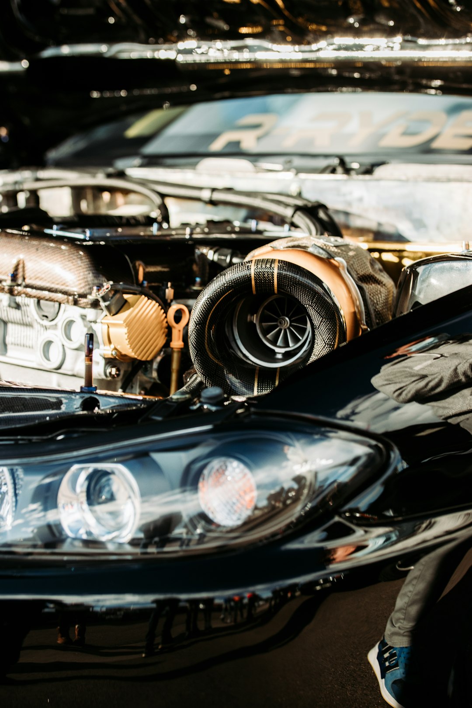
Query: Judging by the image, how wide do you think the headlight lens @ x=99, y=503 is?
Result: Just about 3.5 inches.
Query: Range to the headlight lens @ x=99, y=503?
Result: 43.8 inches, roughly.
